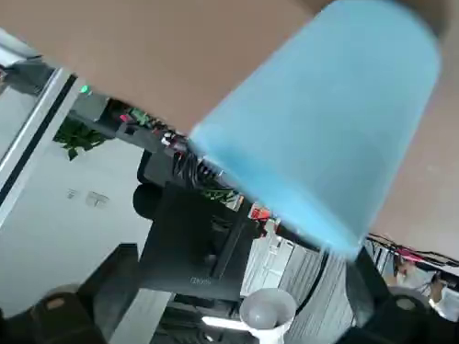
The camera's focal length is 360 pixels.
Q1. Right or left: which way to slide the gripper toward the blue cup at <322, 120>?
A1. right

